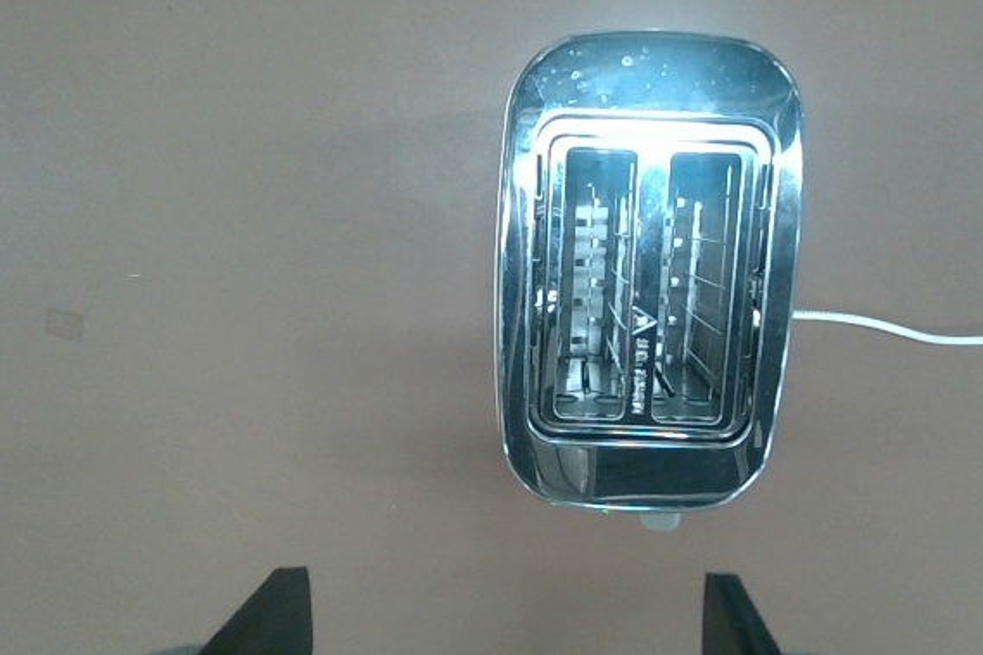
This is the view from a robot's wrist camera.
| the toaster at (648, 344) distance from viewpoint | 34.8 cm |
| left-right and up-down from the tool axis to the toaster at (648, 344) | right 6.0 cm; up 3.8 cm |
